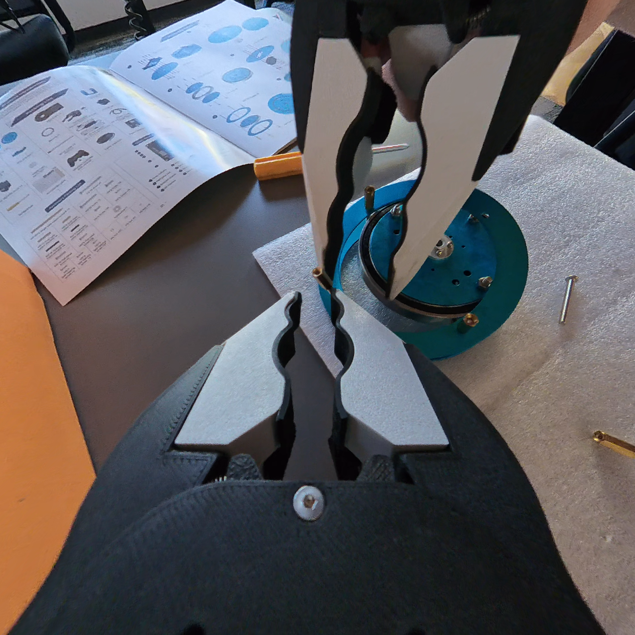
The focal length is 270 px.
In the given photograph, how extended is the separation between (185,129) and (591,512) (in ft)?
1.327

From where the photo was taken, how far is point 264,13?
375 mm

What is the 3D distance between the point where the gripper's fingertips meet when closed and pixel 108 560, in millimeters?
126

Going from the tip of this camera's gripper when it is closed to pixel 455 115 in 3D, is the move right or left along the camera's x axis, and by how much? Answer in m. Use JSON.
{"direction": "right", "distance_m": 0.050}

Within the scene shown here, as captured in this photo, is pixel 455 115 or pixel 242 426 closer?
pixel 242 426

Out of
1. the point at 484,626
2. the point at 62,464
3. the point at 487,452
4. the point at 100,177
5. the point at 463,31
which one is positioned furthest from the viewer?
the point at 100,177

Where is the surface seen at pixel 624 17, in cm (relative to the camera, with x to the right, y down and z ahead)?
(14.3, -14.0, 12.4)

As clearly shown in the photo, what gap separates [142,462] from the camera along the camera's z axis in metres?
0.061

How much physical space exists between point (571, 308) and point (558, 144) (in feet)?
0.572

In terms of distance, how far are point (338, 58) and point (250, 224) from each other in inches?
5.26

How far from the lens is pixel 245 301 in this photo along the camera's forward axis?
188mm

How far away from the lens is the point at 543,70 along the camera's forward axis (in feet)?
0.271

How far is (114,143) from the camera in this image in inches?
9.74

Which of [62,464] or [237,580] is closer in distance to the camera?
[237,580]

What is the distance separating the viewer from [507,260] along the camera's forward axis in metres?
0.152

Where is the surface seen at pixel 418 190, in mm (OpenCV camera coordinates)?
(42, -53, 111)

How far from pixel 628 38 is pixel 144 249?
703mm

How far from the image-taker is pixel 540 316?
16.9cm

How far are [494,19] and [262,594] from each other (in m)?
0.155

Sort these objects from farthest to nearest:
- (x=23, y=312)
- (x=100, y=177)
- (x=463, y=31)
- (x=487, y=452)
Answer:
(x=100, y=177), (x=23, y=312), (x=463, y=31), (x=487, y=452)

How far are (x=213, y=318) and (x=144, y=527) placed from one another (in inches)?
5.79

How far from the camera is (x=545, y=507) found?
12.7 centimetres

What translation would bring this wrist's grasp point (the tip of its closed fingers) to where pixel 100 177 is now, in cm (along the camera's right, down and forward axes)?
(-18.9, -10.8, 8.0)

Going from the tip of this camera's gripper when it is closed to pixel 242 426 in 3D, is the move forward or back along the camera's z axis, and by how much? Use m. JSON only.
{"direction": "back", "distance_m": 0.085}

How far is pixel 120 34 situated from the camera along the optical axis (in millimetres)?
2053

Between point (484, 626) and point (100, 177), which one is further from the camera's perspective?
point (100, 177)

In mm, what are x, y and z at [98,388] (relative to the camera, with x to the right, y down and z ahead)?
(-137, 44, 166)
